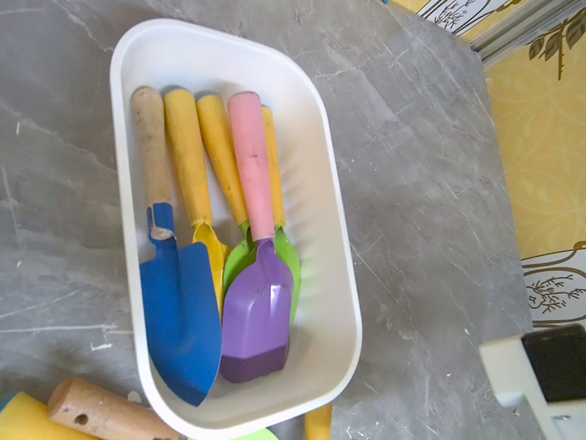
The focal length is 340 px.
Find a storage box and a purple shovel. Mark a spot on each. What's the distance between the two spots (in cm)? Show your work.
Storage box: at (197, 56), depth ≈ 23.9 cm
Purple shovel: at (255, 311), depth ≈ 24.1 cm
Difference in the image plane ≈ 17.5 cm
Depth difference = 24.1 − 23.9 = 0.2 cm
Total distance = √(difference in the image plane² + depth difference²) = √(17.5² + 0.2²) = 17.5 cm
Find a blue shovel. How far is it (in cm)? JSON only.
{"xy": [182, 311], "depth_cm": 21.6}
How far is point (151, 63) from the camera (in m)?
0.23
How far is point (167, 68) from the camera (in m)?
0.24
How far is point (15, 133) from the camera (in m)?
0.22
